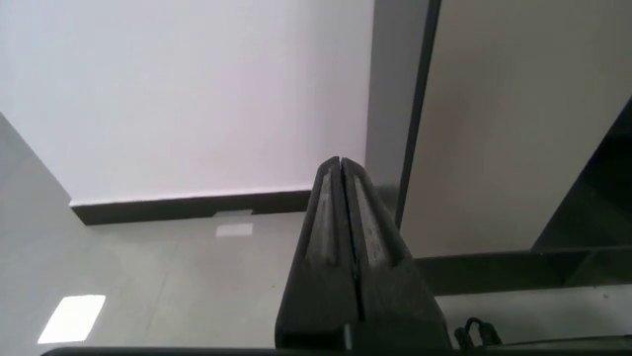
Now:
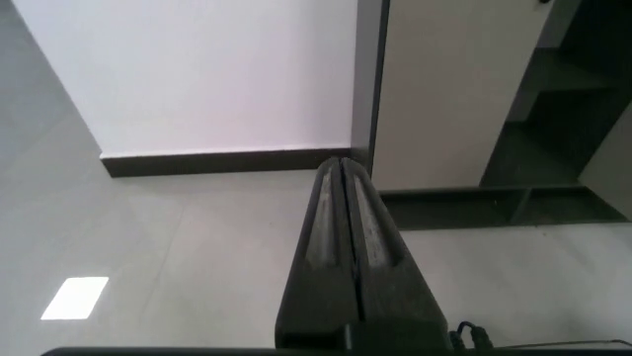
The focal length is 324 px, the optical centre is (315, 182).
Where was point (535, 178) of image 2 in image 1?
[602, 237]
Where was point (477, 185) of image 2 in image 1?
[529, 248]
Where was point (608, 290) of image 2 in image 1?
out of view
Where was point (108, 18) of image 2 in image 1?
[57, 48]
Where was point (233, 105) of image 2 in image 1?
[222, 144]
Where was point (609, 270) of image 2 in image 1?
out of view
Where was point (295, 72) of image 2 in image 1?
[297, 105]
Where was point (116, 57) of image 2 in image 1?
[74, 95]
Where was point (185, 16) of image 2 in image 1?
[155, 43]
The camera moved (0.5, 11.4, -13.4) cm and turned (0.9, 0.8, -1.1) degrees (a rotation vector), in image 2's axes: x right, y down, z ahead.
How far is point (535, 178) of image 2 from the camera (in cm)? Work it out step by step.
Match in image 1: (602, 237)
Lens distortion: small
Without the rotation = (602, 237) rotated by (-0.9, -0.8, 1.1) degrees = (594, 247)
Shift in y = 247 - 178 = 69 px
Pixels from centre = 247 - 182 = 65 px
Depth = (focal length * move down - pixels from centre * move ahead) / shift = (324 * 11.4 - 65 * (-13.4)) / 69 = (3693.6 - (-871)) / 69 = 4564.6 / 69 = 66.2 cm
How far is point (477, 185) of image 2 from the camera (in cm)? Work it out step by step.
Match in image 1: (529, 248)
Lens distortion: small
Without the rotation = (529, 248) rotated by (-0.9, -0.8, 1.1) degrees = (522, 257)
Shift in y = 257 - 185 = 72 px
Pixels from centre = 257 - 182 = 75 px
Depth = (focal length * move down - pixels from centre * move ahead) / shift = (324 * 11.4 - 75 * (-13.4)) / 72 = (3693.6 - (-1005)) / 72 = 4698.6 / 72 = 65.3 cm
